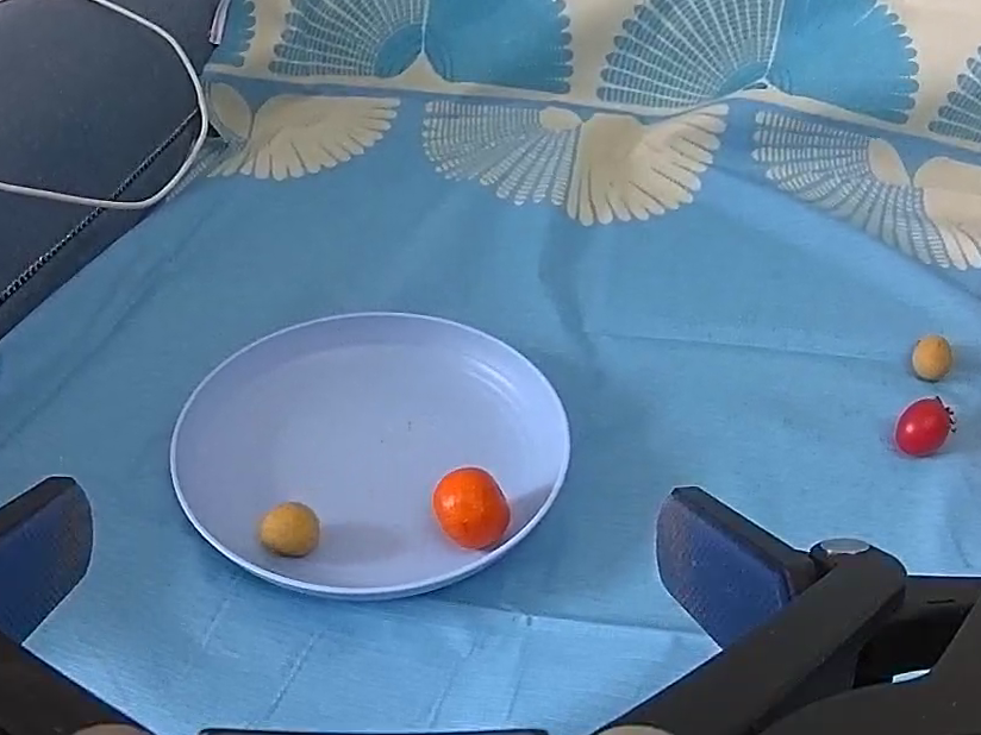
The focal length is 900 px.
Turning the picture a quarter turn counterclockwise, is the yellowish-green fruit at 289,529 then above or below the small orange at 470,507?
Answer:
below
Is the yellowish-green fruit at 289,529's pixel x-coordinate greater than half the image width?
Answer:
no
